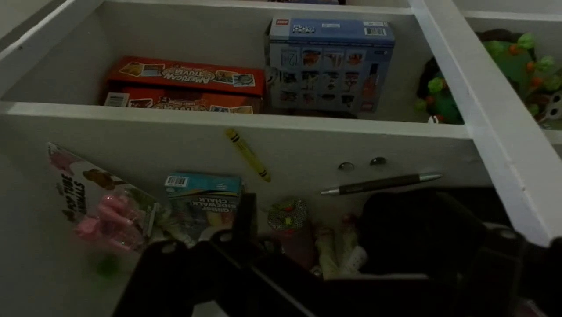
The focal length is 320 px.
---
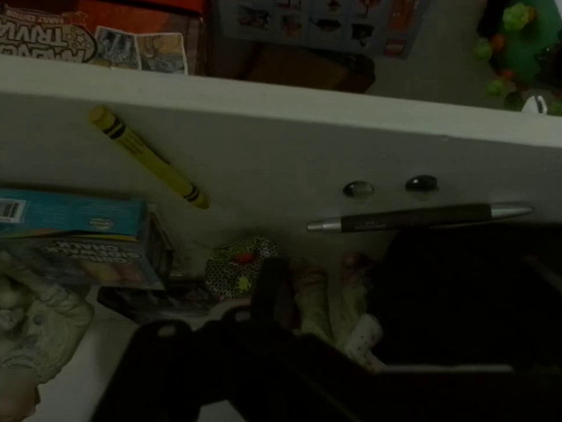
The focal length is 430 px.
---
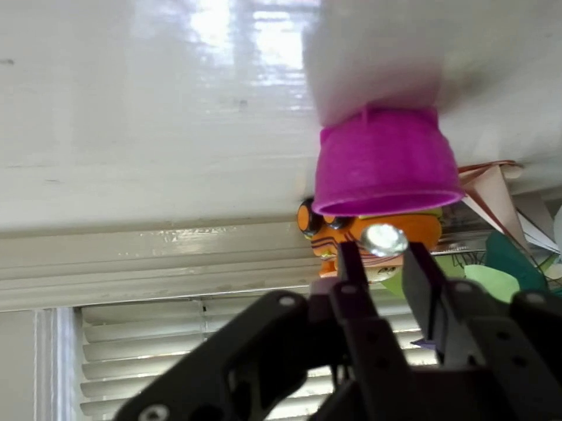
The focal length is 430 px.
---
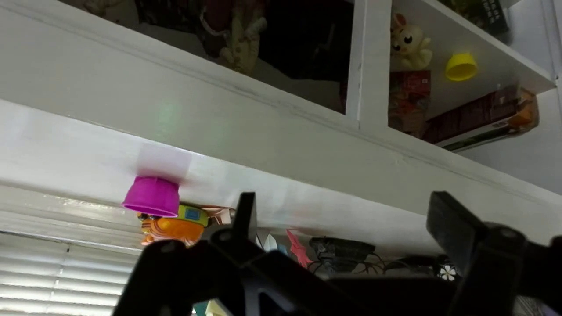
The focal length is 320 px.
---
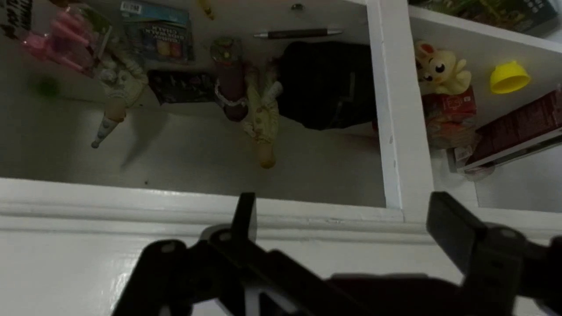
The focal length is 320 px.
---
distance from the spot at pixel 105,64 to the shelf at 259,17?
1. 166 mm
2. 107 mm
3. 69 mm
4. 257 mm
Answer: 4
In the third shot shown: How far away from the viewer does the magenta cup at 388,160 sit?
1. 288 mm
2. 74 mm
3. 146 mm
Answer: 3
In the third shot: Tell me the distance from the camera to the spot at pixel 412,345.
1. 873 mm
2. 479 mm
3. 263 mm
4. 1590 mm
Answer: 2
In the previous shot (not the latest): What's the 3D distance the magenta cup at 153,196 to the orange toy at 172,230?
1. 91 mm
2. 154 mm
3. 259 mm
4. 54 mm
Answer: 2
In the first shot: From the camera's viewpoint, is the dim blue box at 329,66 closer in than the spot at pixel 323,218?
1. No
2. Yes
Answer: 1
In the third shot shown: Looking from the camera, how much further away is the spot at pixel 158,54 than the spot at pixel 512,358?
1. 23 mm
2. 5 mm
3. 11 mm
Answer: 1
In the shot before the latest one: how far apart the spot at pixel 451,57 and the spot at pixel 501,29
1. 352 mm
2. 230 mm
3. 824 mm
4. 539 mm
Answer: 2
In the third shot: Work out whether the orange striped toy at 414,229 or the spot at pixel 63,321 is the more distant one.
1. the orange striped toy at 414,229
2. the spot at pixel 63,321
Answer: 2
